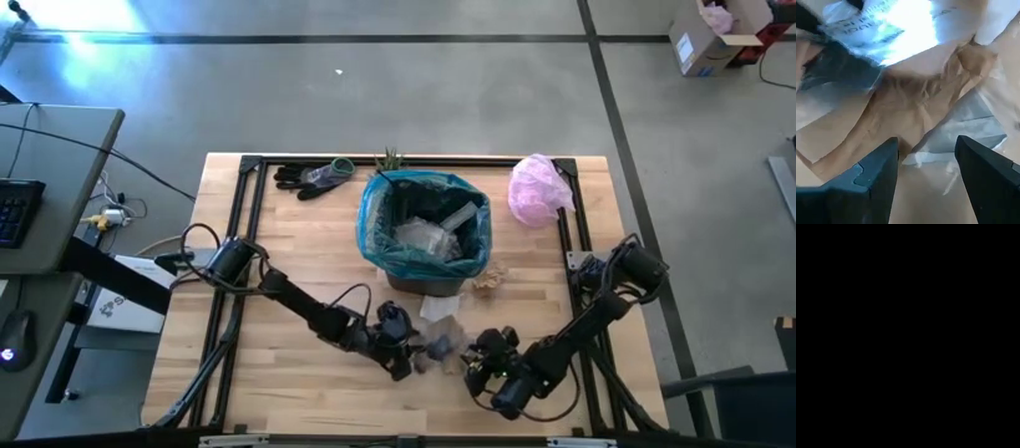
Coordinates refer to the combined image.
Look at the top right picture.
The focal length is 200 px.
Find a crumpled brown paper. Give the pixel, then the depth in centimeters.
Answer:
(912,103), 12.5 centimeters

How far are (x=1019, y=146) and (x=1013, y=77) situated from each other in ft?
0.131

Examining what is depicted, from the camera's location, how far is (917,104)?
124mm

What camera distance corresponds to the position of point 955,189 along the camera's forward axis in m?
0.104

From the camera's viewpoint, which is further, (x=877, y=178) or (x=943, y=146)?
(x=943, y=146)

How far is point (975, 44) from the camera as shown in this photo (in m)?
0.127

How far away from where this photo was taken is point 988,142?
4.23 inches

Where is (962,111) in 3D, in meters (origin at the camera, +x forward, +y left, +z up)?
(0.116, -0.032, 0.000)

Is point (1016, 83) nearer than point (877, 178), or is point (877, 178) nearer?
point (877, 178)

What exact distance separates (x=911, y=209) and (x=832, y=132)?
0.236ft

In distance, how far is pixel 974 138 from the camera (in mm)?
110

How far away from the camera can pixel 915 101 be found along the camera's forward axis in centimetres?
12.5

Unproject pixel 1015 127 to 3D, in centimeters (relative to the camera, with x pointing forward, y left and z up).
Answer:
(10.6, -5.7, -0.8)

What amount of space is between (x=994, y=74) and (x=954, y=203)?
7.6cm

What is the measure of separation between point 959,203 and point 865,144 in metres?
0.064

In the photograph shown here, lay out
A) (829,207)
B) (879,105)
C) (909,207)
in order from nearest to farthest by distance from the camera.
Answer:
1. (829,207)
2. (909,207)
3. (879,105)

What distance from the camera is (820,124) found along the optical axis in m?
0.142

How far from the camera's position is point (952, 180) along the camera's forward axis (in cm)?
10.6
